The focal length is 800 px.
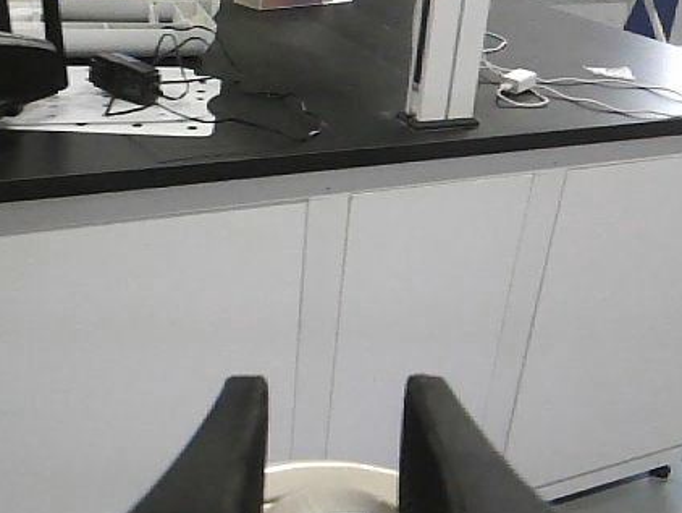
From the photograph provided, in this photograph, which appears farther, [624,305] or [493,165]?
[624,305]

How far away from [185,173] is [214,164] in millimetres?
35

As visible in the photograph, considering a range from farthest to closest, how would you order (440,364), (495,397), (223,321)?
(495,397) > (440,364) > (223,321)

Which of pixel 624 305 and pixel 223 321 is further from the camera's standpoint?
pixel 624 305

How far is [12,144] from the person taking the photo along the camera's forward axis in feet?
3.012

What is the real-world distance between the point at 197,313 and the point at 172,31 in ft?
1.847

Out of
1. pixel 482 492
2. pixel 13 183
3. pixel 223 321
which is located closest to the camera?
pixel 482 492

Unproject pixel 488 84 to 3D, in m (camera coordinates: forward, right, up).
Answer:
(1.249, 0.232, 0.270)

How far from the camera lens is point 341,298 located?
107.8 centimetres

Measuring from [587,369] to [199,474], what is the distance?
1360 millimetres

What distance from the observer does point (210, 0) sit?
1.435 m

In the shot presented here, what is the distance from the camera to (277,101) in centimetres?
113.6

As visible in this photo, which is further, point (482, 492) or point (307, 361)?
point (307, 361)

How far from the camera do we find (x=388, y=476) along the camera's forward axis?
147 mm

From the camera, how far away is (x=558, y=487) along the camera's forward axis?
4.893 feet

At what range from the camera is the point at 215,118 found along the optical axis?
1045mm

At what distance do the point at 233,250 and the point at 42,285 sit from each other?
23.5 cm

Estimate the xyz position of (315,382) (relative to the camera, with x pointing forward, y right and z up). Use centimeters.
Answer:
(113.3, -3.6, -17.9)

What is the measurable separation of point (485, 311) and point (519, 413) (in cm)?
24.7

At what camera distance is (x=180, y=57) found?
4.290ft

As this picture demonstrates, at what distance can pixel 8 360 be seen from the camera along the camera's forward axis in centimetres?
100.1

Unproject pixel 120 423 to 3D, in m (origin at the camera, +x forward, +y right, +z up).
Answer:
(1.039, -0.287, -0.216)
